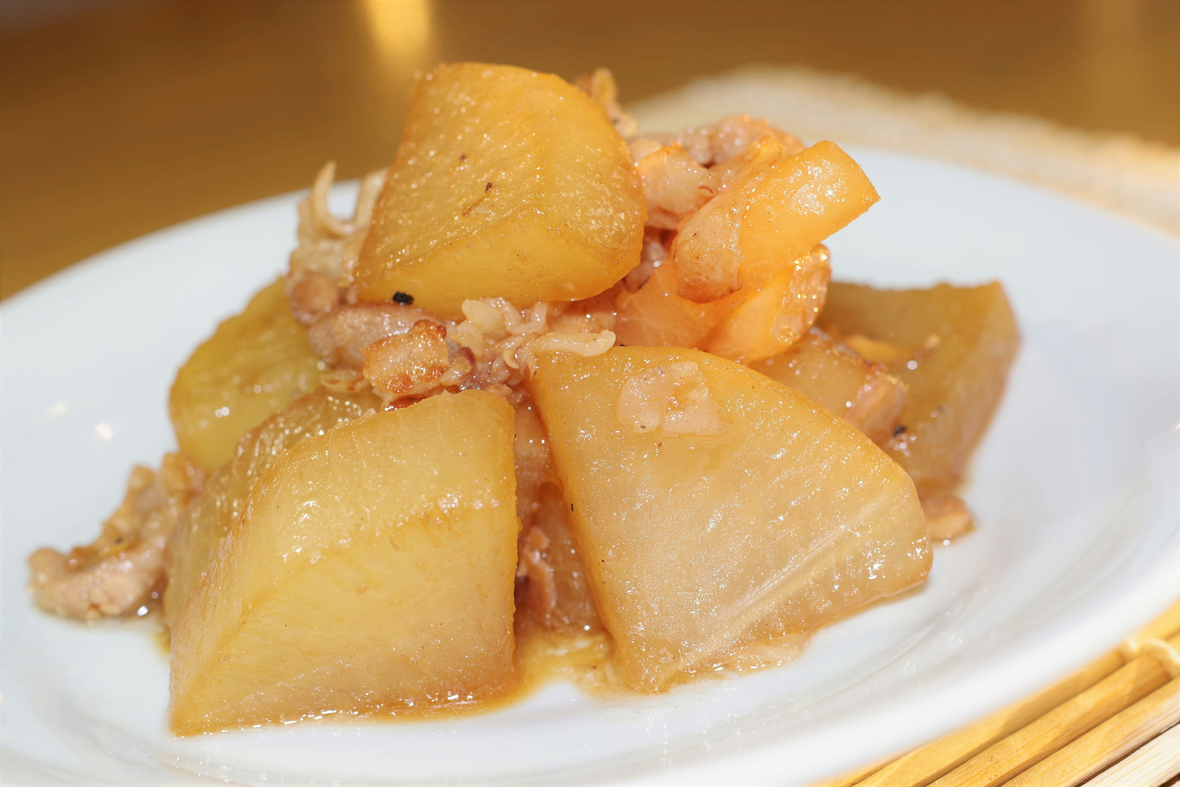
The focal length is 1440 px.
How far does the camera sit from the food on plate at x=546, y=425 in centimetres? Roughly is fine. Leave out the unit.

18

Need the food on plate at x=546, y=425's length. Report lengths in centimetres. Roughly is fine. Leave out the unit.

13

